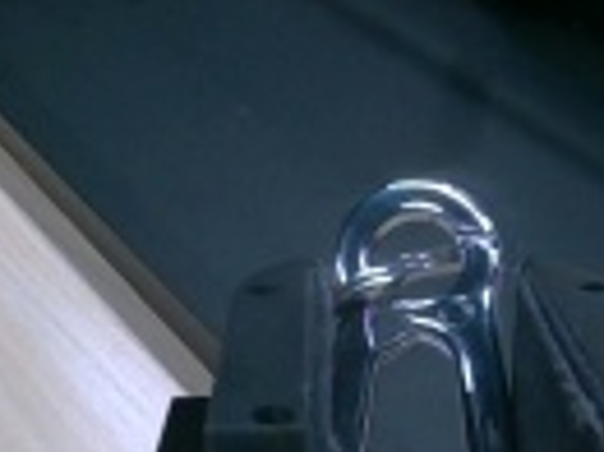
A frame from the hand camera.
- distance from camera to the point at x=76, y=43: 314 millimeters.
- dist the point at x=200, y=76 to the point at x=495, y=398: 216 millimeters.
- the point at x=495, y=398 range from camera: 98 millimeters.
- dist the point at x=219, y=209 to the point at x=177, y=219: 11 millimeters.
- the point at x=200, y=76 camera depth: 299 millimeters.
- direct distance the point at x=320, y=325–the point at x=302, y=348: 8 millimeters.
